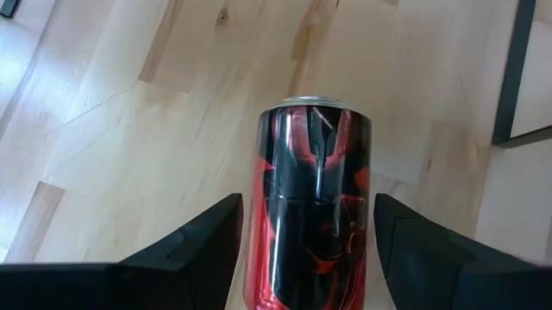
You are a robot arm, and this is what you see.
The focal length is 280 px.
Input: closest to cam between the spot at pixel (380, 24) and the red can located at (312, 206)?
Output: The red can located at (312, 206)
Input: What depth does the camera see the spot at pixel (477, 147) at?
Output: 19.0 cm
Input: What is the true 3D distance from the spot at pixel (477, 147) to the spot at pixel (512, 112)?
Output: 3.6 cm
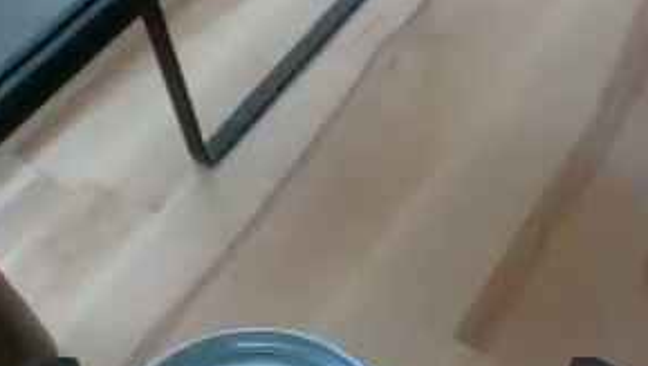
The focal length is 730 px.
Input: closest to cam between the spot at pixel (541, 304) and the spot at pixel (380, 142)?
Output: The spot at pixel (541, 304)
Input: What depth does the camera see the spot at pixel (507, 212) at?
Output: 29.1 cm
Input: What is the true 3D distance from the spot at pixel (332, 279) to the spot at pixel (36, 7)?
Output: 178.5 cm
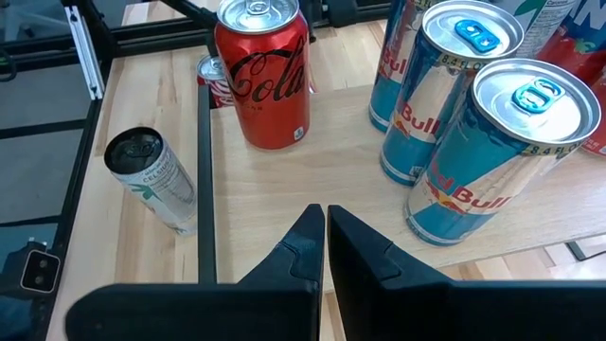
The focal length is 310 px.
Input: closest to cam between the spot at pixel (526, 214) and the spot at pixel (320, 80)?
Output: The spot at pixel (526, 214)
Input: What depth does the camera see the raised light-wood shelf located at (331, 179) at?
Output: 27.2 cm
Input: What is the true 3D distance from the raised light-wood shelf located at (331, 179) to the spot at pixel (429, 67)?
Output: 13.0 cm
